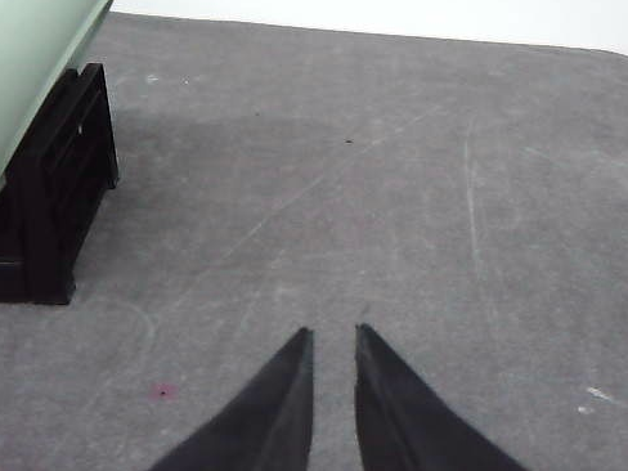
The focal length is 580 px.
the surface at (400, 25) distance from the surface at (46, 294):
52.3 centimeters
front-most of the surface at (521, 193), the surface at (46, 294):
the surface at (46, 294)
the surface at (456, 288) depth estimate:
32.1 centimeters
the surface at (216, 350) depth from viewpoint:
27.4 centimeters
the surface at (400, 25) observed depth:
66.8 centimeters
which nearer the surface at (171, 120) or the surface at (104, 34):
the surface at (171, 120)
